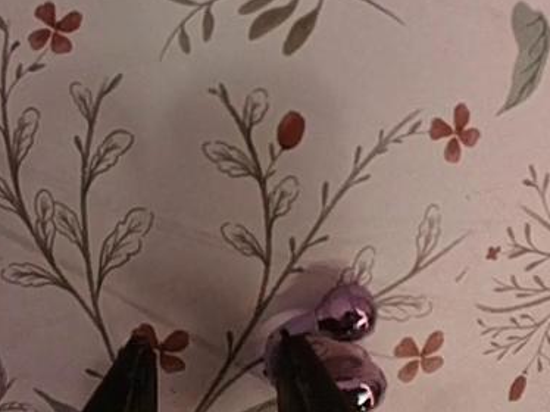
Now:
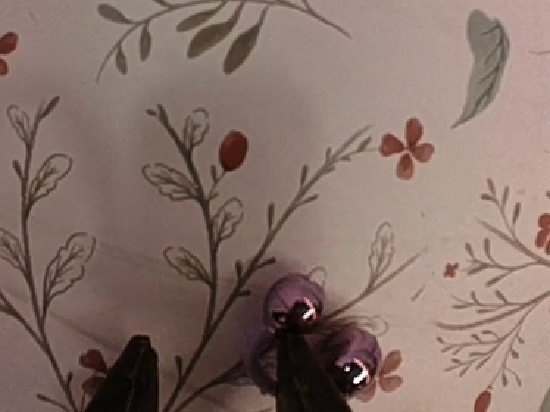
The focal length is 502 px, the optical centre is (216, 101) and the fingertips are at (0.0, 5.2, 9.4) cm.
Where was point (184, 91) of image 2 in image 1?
[245, 72]
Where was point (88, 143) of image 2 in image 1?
[150, 120]
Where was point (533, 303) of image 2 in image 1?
out of view
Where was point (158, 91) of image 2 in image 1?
[219, 71]
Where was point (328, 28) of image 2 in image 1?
[382, 15]
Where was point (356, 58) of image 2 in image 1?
[408, 44]
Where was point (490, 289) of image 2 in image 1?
[529, 273]
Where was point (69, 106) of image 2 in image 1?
[132, 84]
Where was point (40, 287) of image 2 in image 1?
[96, 261]
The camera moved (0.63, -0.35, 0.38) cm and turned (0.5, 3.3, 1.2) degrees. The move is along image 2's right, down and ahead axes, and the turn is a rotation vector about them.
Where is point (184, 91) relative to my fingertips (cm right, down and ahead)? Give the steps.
Match in image 1: (245, 72)
Lens distortion: small
Without the rotation = (245, 72) rotated by (-0.5, -3.3, -1.2) degrees = (215, 76)
Disparity in x = 215 - 184 = 31 px
Pixels from centre = 215 - 216 = -1 px
Depth = (focal length * move right - pixels from centre * move ahead) / disparity = (502 * 0.63 - (-1) * 0.38) / 31 = (316.26 - (-0.38)) / 31 = 316.64 / 31 = 10.2 cm
Right of the camera = (x - centre x) * depth / focal length = (184 - 216) * 10.2 / 502 = -0.7 cm
Down from the camera = (y - centre y) * depth / focal length = (91 - 101) * 10.2 / 502 = -0.2 cm
Offset = (right, down, depth) - fingertips = (-0.7, -0.2, 10.2) - (0.0, 5.2, 9.4) = (-0.7, -5.4, 0.8) cm
Would the fingertips close on that exact spot? no
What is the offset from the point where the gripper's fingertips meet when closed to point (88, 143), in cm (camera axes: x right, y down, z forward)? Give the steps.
Match in image 1: (150, 120)
Lens distortion: small
Without the rotation = (150, 120) rotated by (-0.5, -3.3, -1.2) degrees = (121, 126)
Disparity in x = 121 - 88 = 33 px
Pixels from centre = 121 - 216 = -95 px
Depth = (focal length * move right - pixels from centre * move ahead) / disparity = (502 * 0.63 - (-95) * 0.38) / 33 = (316.26 - (-36.1)) / 33 = 352.36 / 33 = 10.7 cm
Right of the camera = (x - centre x) * depth / focal length = (88 - 216) * 10.7 / 502 = -2.7 cm
Down from the camera = (y - centre y) * depth / focal length = (143 - 101) * 10.7 / 502 = 0.9 cm
Offset = (right, down, depth) - fingertips = (-2.7, 0.9, 10.7) - (0.0, 5.2, 9.4) = (-2.7, -4.3, 1.3) cm
Would the fingertips close on that exact spot? no
